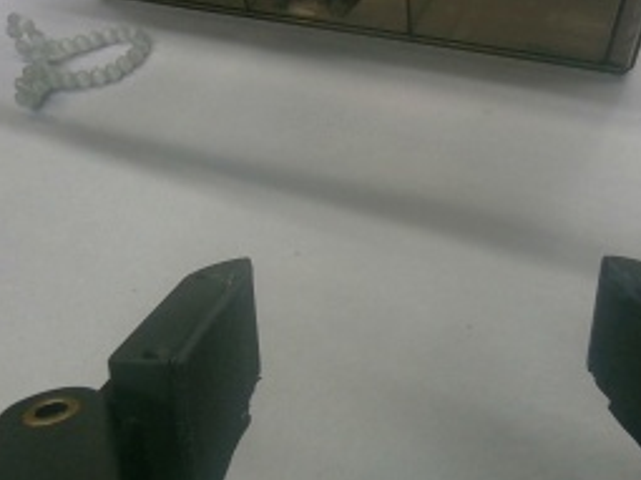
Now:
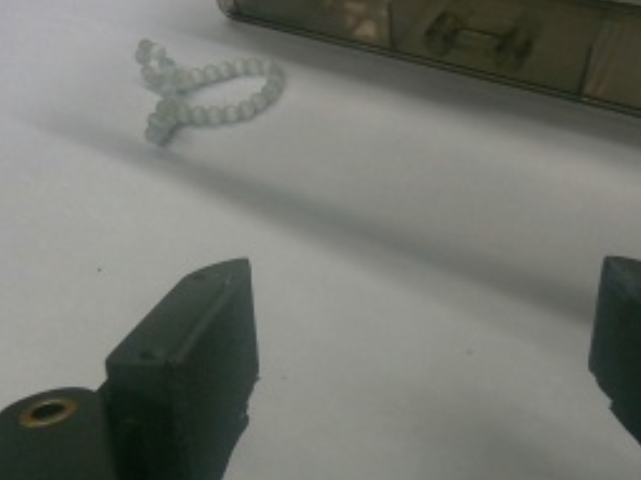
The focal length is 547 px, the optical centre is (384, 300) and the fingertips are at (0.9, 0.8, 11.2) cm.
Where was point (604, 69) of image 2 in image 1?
[425, 9]
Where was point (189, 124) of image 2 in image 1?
[61, 89]
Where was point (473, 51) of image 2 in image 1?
[311, 2]
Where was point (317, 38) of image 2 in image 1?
[181, 5]
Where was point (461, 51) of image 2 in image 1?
[300, 2]
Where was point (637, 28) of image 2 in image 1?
out of view
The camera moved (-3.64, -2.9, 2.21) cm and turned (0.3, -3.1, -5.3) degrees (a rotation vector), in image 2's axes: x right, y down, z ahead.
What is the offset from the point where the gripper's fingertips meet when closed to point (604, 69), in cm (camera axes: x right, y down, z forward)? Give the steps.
In image 1: (425, 9)
Lens distortion: small
Without the rotation = (425, 9) rotated by (-0.3, 3.1, 5.3) degrees = (481, 17)
Shift in x = 481 - 604 = -123 px
Pixels from centre = 481 - 384 = 97 px
Depth = (focal length × move right - pixels from centre × move ahead) / shift = (547 × (-3.64) - 97 × 2.21) / (-123) = (-1991.08 - 214.37) / (-123) = -2205.45 / (-123) = 17.9 cm
Right of the camera = (x - centre x) × depth / focal length = (604 - 384) × 17.9 / 547 = 7.2 cm
Down from the camera = (y - centre y) × depth / focal length = (69 - 300) × 17.9 / 547 = -7.6 cm
Offset = (right, down, depth) - fingertips = (7.2, -7.6, 17.9) - (0.9, 0.8, 11.2) = (6.3, -8.4, 6.7) cm
Between the fingers? no
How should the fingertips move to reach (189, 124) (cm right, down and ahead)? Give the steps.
In image 1: (61, 89)
Lens distortion: small
Without the rotation = (61, 89) rotated by (-0.3, 3.1, 5.3) degrees = (120, 72)
Shift in x = 120 - 189 = -69 px
Pixels from centre = 120 - 384 = -264 px
Depth = (focal length × move right - pixels from centre × move ahead) / shift = (547 × (-3.64) - (-264) × 2.21) / (-69) = (-1991.08 - (-583.44)) / (-69) = -1407.64 / (-69) = 20.4 cm
Right of the camera = (x - centre x) × depth / focal length = (189 - 384) × 20.4 / 547 = -7.3 cm
Down from the camera = (y - centre y) × depth / focal length = (124 - 300) × 20.4 / 547 = -6.6 cm
Offset = (right, down, depth) - fingertips = (-7.3, -6.6, 20.4) - (0.9, 0.8, 11.2) = (-8.2, -7.4, 9.2) cm
Between the fingers? no
